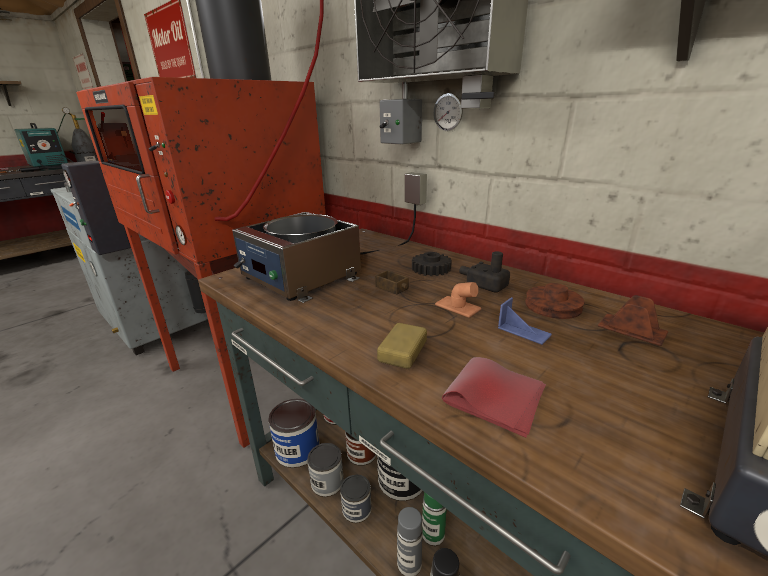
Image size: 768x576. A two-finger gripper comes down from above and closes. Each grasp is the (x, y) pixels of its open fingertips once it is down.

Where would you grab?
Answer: [[496, 313], [531, 323]]

